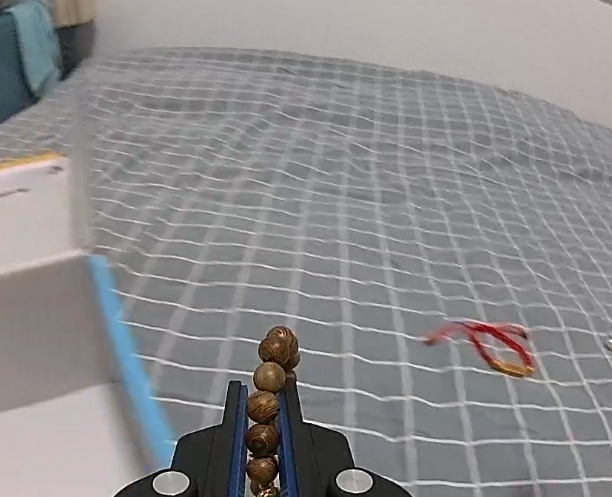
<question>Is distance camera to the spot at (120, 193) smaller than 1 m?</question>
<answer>yes</answer>
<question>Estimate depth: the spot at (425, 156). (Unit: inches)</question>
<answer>From the viewpoint of this photo, the spot at (425, 156) is 32.0 in away.</answer>
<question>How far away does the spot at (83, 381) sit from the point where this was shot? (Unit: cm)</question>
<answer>In camera coordinates, the spot at (83, 381) has a depth of 29.7 cm.</answer>
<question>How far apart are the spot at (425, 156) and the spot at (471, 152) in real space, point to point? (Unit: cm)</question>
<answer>A string stretched from the spot at (425, 156) to the spot at (471, 152) would measure 11.8 cm.</answer>
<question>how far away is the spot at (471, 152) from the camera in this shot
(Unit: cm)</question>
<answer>From the viewpoint of this photo, the spot at (471, 152) is 85.3 cm away.</answer>
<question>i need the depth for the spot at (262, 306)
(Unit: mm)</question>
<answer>The spot at (262, 306) sits 408 mm from the camera.</answer>
